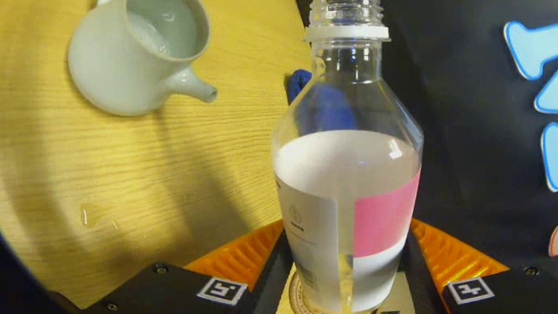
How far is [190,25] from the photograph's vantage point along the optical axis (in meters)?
0.15

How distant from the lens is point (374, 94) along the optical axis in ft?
0.25

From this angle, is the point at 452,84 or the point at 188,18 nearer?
the point at 188,18

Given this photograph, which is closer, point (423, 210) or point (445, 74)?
point (445, 74)

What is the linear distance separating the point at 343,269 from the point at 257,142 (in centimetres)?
21.0

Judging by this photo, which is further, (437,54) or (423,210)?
(423,210)

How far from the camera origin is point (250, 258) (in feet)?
0.35

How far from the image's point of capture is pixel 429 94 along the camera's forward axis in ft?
1.17

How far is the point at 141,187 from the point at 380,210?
0.519 feet

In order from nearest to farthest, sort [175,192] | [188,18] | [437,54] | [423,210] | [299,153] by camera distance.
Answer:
[299,153] → [188,18] → [175,192] → [437,54] → [423,210]

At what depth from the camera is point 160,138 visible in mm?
187

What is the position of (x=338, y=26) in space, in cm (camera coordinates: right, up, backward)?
(1.7, 4.6, -6.9)

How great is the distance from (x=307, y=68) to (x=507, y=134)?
0.40m

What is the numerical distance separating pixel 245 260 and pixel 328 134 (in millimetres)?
73

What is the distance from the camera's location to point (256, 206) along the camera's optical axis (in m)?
0.26

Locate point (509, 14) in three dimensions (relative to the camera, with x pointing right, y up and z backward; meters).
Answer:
(0.374, 0.260, -0.229)

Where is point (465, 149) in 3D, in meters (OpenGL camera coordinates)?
(0.310, 0.002, -0.348)

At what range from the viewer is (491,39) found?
0.871 feet

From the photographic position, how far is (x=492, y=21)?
0.829 ft

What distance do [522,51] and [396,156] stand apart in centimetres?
43.5

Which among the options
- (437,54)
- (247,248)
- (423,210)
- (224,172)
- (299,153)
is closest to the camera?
(299,153)

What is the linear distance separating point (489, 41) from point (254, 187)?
0.43 meters

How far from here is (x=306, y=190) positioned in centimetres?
8.0
